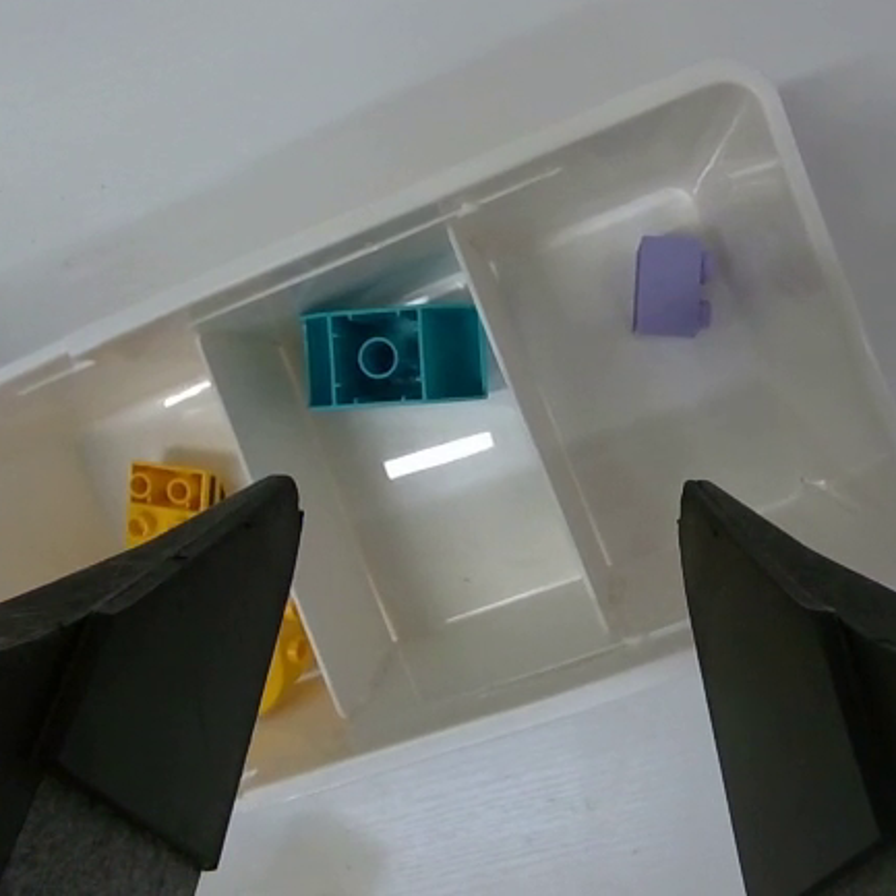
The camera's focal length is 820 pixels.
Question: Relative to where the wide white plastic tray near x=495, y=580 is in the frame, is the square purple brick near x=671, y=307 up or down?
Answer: up

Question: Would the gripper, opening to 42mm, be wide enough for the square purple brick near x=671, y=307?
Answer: yes

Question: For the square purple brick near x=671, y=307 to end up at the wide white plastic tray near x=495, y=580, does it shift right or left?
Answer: left

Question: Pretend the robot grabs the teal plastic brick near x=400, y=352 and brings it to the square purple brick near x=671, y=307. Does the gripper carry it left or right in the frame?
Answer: right

